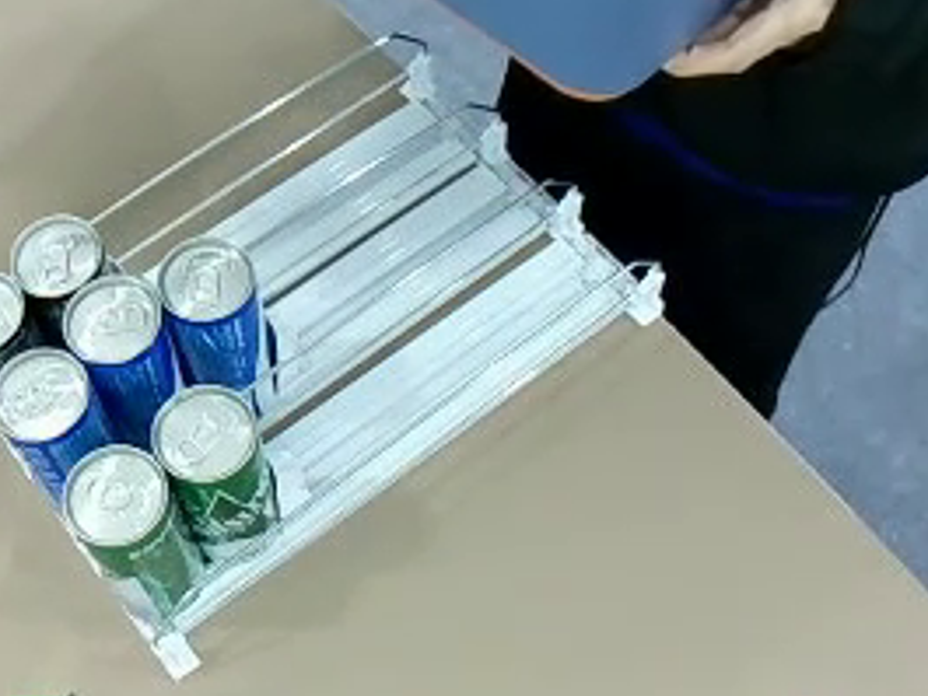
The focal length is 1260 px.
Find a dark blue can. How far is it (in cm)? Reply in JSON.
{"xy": [211, 299], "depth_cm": 64.3}
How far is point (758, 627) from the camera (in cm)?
70.4
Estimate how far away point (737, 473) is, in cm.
74.6
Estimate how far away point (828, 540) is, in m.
0.727
